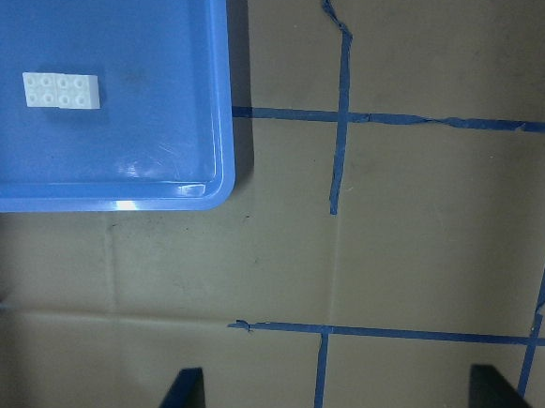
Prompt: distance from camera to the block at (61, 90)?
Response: 415mm

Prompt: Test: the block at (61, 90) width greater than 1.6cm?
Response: Yes

